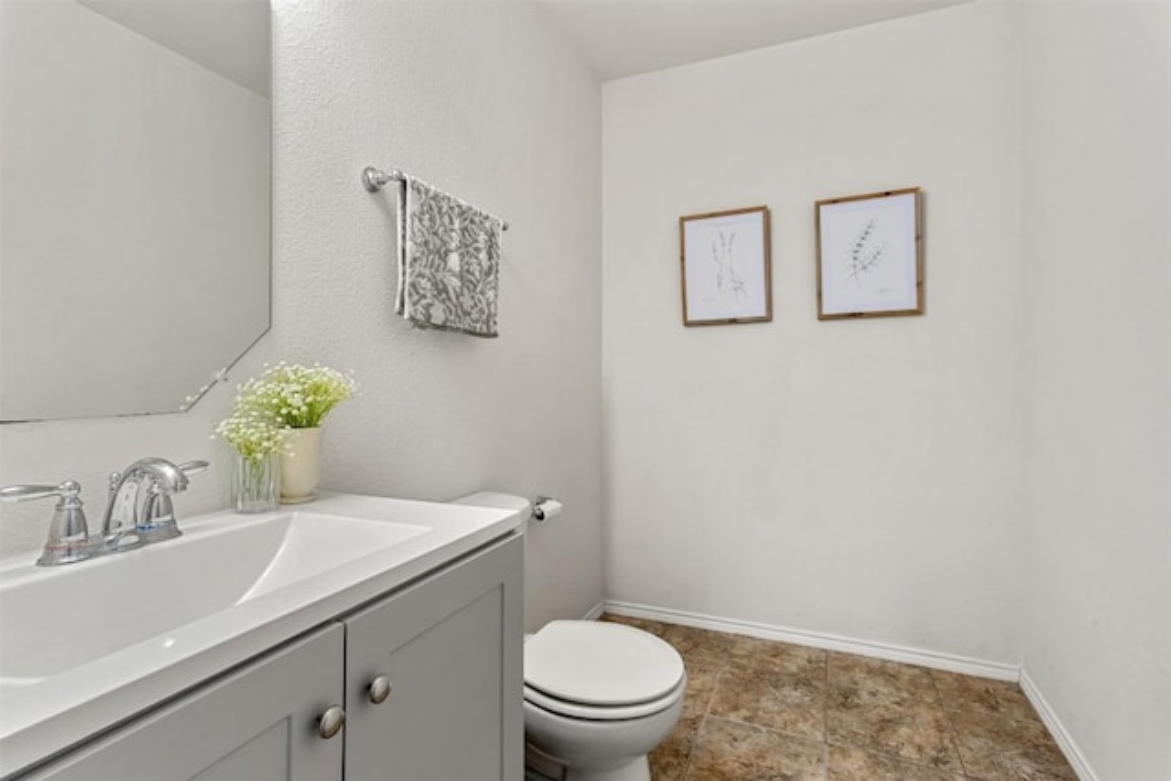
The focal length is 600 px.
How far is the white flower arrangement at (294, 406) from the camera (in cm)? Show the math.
Edge pixels: (229, 446), (336, 369)
Physical size ≈ 24.4 cm
Size in the image = √((336 - 229)² + (446 - 369)²) = 132 px
Distance = focal length × physical size / size in the image = 600 × 24.4 / 132 = 110.9 cm
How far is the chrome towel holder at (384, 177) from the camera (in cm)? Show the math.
Edge pixels: (362, 180), (506, 222)
Physical size ≈ 35.5 cm
Size in the image = √((506 - 362)² + (222 - 180)²) = 150 px
Distance = focal length × physical size / size in the image = 600 × 35.5 / 150 = 142.0 cm
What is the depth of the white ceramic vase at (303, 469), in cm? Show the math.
Edge pixels: (302, 427), (297, 503)
Physical size ≈ 14.2 cm
Size in the image = √((302 - 297)² + (503 - 427)²) = 76 px
Distance = focal length × physical size / size in the image = 600 × 14.2 / 76 = 112.1 cm
